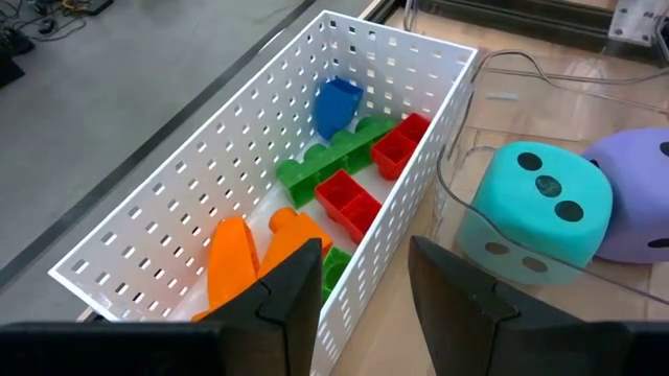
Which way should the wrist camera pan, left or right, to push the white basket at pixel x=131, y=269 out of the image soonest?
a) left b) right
b)
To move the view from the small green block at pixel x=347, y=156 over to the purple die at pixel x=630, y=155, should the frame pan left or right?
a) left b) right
b)
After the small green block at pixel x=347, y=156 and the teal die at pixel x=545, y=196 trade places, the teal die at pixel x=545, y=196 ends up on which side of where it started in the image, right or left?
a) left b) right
a)
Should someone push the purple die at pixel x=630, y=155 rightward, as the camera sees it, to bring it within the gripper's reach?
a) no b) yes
a)
